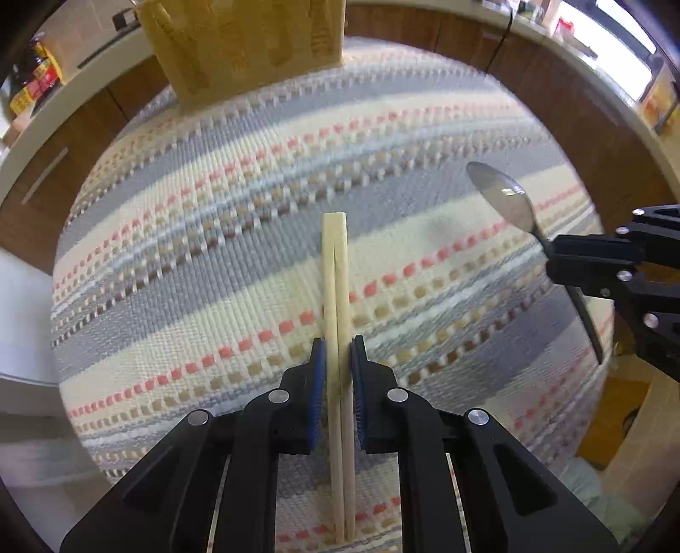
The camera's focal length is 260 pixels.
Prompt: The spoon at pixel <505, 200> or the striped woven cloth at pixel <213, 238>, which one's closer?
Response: The spoon.

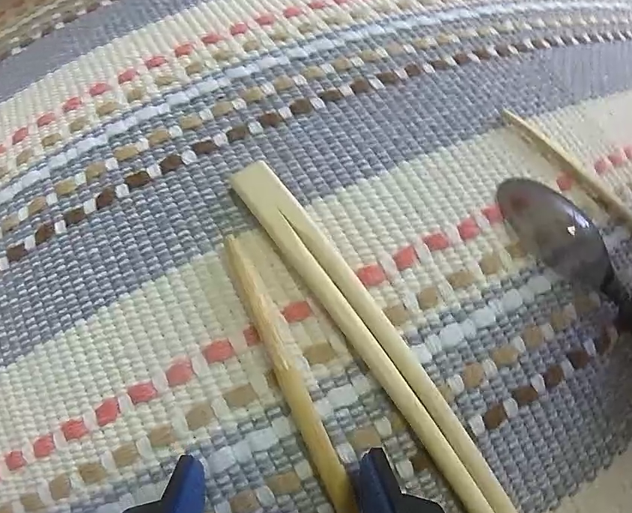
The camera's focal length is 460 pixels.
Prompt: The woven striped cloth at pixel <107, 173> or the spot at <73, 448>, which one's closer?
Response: The spot at <73, 448>.

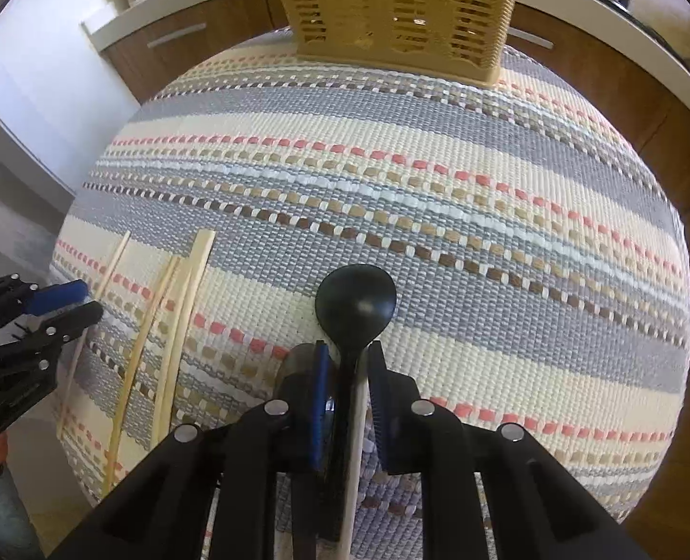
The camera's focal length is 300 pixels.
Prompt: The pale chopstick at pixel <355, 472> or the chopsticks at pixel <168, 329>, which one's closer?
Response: The pale chopstick.

